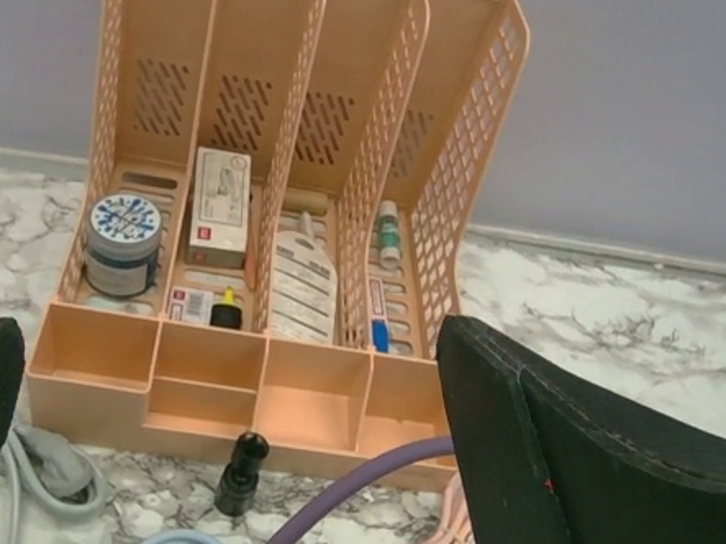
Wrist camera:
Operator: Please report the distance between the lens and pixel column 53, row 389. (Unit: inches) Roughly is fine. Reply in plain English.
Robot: From where the picture was taken, pixel column 53, row 389 is about 18 inches away.
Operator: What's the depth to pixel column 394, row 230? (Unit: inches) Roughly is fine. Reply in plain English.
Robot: The estimated depth of pixel column 394, row 230 from the camera is 29 inches.
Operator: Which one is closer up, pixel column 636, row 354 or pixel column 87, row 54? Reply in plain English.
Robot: The nearer to the camera, of pixel column 636, row 354 and pixel column 87, row 54, is pixel column 87, row 54.
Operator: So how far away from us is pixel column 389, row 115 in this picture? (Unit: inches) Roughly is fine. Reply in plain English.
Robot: Pixel column 389, row 115 appears at a camera distance of 24 inches.
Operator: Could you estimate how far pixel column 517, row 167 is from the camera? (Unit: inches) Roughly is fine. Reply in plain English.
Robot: The camera sees pixel column 517, row 167 at a depth of 30 inches.
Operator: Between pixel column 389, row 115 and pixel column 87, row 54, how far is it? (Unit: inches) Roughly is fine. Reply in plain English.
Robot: The direct distance between pixel column 87, row 54 and pixel column 389, row 115 works out to 11 inches.
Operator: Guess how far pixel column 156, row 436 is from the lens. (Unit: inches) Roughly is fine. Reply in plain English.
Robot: Pixel column 156, row 436 appears at a camera distance of 20 inches.
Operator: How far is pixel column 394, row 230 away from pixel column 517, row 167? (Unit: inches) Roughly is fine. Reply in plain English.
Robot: The 3D distance between pixel column 394, row 230 and pixel column 517, row 167 comes to 6 inches.
